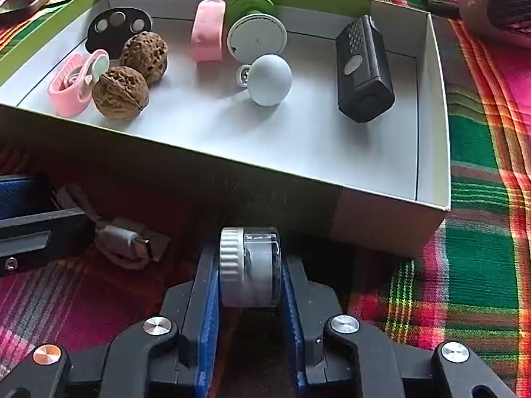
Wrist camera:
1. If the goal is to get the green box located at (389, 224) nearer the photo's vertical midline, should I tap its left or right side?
right
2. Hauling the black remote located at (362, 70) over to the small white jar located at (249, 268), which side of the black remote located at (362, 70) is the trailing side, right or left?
right
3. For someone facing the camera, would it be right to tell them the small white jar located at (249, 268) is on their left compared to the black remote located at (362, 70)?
no
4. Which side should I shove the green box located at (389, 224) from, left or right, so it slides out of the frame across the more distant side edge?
right
